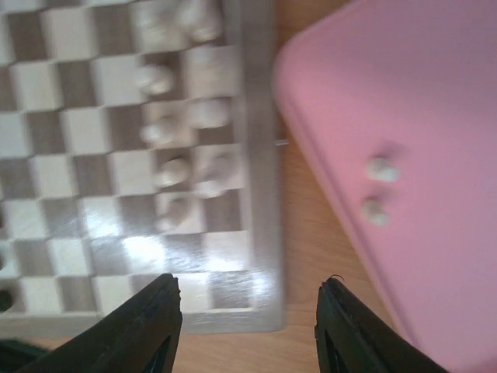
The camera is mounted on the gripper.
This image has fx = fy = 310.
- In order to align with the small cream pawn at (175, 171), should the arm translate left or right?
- That's left.
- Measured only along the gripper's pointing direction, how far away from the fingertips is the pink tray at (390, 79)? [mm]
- Still 152 millimeters.
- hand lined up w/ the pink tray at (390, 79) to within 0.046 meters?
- no
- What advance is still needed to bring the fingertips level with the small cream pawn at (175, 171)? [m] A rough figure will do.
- About 0.11 meters along the axis.
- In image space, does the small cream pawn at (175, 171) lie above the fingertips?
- Yes.
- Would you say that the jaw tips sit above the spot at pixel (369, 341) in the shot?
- Yes.
